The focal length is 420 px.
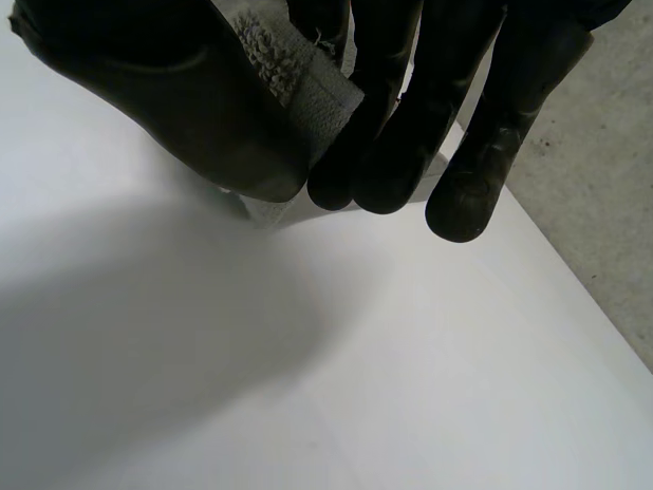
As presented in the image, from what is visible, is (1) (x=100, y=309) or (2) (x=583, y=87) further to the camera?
(2) (x=583, y=87)

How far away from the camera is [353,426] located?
0.168 meters

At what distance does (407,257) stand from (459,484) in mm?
137

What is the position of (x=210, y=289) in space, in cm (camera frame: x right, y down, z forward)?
(-4.4, 1.7, 16.0)

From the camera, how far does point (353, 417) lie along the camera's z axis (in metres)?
0.171

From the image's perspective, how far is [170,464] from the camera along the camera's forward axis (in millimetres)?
118

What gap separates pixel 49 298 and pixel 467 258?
0.304m

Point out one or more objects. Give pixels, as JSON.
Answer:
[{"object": "towel", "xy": [293, 72]}]

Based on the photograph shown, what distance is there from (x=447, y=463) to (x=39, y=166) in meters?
0.208

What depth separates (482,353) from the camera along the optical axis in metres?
0.272

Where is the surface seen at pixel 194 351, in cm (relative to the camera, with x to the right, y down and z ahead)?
(-4.5, 3.6, 14.3)

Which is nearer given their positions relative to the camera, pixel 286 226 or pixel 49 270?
pixel 49 270

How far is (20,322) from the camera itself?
0.380ft

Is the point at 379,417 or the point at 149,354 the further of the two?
the point at 379,417

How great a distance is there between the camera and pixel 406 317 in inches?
9.37

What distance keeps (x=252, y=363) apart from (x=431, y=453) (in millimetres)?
97

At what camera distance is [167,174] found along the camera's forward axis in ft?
0.593

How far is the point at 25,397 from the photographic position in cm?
10.8
